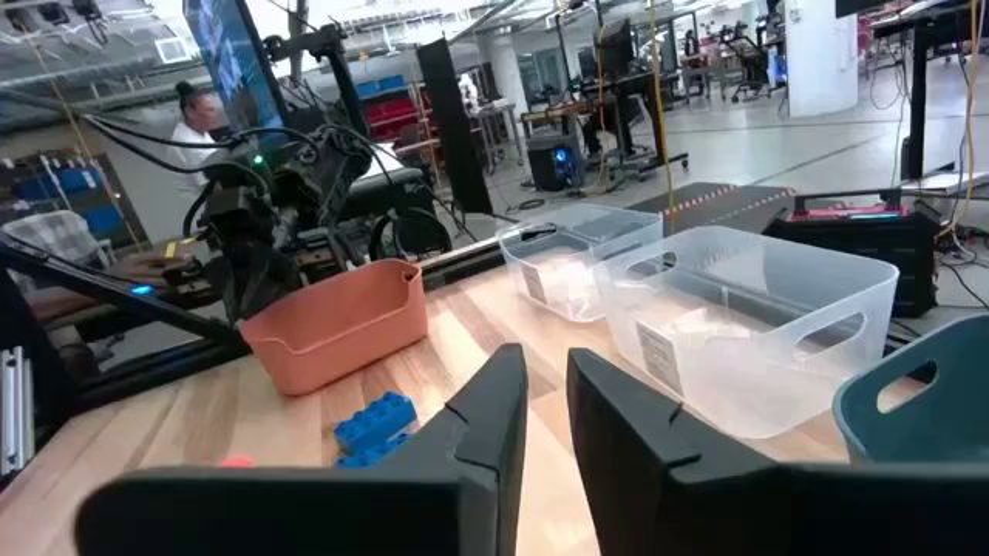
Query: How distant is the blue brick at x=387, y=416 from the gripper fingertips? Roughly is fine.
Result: roughly 35 centimeters
